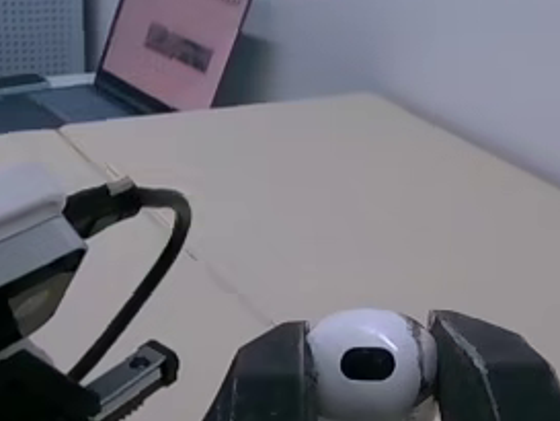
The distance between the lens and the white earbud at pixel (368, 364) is 9 cm.
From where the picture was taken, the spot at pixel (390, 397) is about 9 cm away.
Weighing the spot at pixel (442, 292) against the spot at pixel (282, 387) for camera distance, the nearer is the spot at pixel (282, 387).
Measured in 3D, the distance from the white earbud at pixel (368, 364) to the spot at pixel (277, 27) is 107 cm.
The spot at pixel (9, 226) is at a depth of 17 cm.
